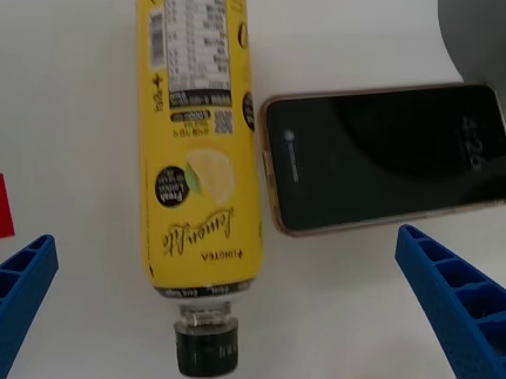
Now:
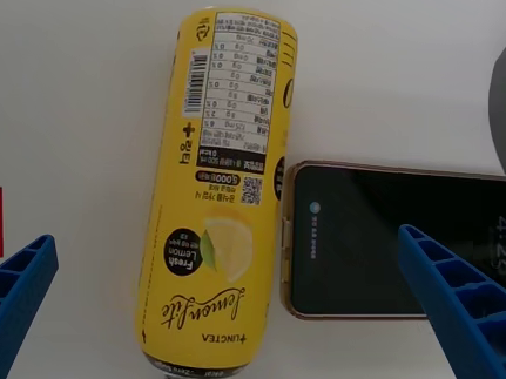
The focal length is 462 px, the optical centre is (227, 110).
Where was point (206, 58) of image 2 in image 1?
[161, 15]
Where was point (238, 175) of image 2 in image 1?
[208, 110]
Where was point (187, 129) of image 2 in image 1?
[156, 81]
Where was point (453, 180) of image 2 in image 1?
[413, 92]
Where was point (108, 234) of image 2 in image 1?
[108, 199]
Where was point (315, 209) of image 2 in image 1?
[289, 137]
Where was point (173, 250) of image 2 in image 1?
[162, 187]
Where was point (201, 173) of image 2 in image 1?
[175, 114]
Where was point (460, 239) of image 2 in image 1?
[431, 144]
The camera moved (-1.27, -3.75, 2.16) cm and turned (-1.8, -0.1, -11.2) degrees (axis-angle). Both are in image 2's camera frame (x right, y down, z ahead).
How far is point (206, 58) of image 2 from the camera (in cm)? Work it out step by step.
In image 1: (161, 15)
Lens distortion: small
Without the rotation = (161, 15) rotated by (1.8, 0.1, 11.2) degrees = (183, -11)
Disparity in y = -11 - 58 = -69 px
Pixels from centre = -11 - 110 = -121 px
Depth = (focal length * move down - pixels from centre * move ahead) / disparity = (462 * (-3.75) - (-121) * 2.16) / (-69) = (-1732.5 - (-261.36)) / (-69) = -1471.14 / (-69) = 21.3 cm
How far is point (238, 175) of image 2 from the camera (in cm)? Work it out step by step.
In image 1: (208, 110)
Lens distortion: small
Without the rotation = (208, 110) rotated by (1.8, 0.1, 11.2) degrees = (211, 92)
Disparity in y = 92 - 175 = -83 px
Pixels from centre = 92 - 110 = -18 px
Depth = (focal length * move down - pixels from centre * move ahead) / disparity = (462 * (-3.75) - (-18) * 2.16) / (-83) = (-1732.5 - (-38.88)) / (-83) = -1693.62 / (-83) = 20.4 cm
